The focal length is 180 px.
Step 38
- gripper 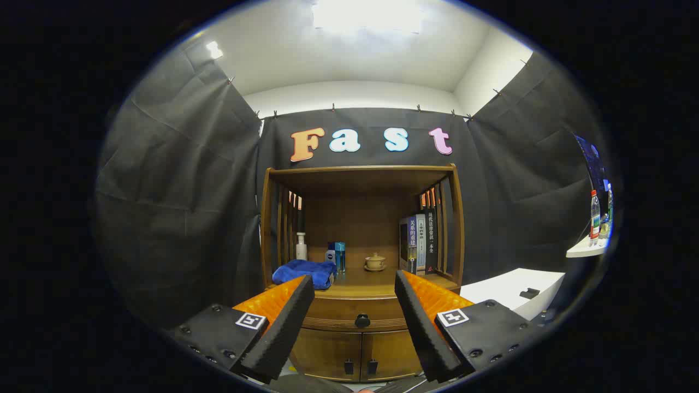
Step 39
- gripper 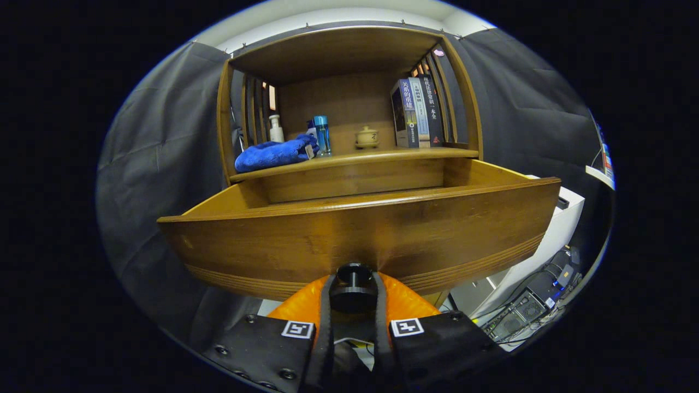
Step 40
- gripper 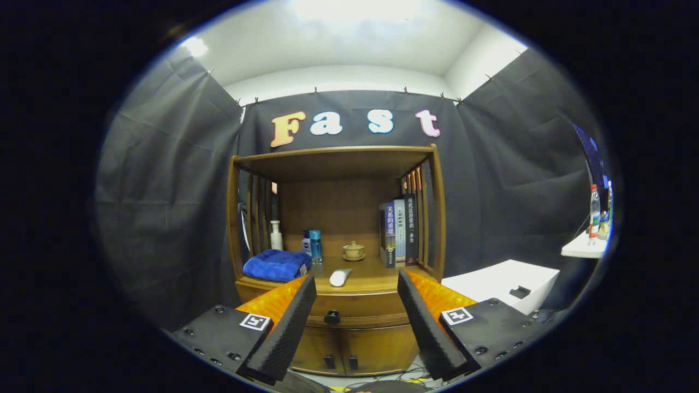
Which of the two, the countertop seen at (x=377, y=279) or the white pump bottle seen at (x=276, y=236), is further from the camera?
The farther one is the white pump bottle.

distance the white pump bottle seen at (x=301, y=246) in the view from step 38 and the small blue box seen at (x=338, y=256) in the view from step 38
About 15.7cm.

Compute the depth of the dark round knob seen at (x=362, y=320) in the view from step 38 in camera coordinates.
I'd say 35.1cm.

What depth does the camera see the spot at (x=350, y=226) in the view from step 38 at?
Roughly 81.9cm.

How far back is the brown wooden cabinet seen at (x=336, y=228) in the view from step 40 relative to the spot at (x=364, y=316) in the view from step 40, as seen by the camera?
By about 39.8cm.

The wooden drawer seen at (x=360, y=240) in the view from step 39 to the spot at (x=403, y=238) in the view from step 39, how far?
Roughly 3.2cm in a straight line.

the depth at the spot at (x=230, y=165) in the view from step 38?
Maybe 97.7cm.

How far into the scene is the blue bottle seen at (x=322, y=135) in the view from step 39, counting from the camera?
Looks like 53.6cm.

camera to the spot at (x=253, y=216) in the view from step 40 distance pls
Roughly 53.9cm.

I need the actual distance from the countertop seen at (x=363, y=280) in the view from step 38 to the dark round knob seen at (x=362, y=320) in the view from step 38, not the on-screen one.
~21.6cm

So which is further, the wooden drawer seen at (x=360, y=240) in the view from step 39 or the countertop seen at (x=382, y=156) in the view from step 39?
The countertop is the farther one.

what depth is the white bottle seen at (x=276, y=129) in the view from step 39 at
I'd estimate 50.9cm.

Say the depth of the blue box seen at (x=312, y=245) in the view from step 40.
Close to 65.3cm.

